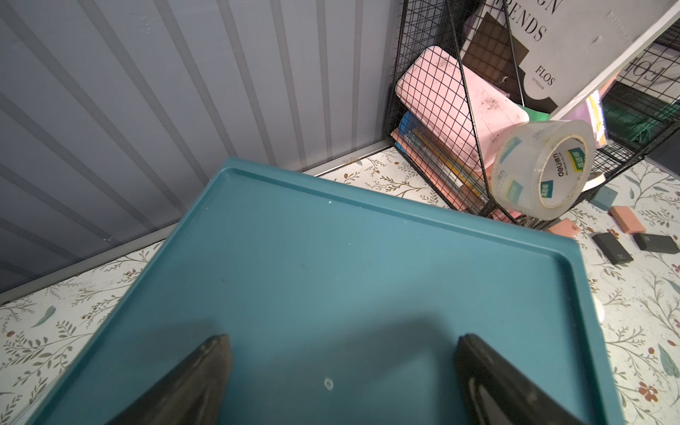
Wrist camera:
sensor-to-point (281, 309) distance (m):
0.107
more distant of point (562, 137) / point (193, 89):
point (193, 89)
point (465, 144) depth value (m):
0.330
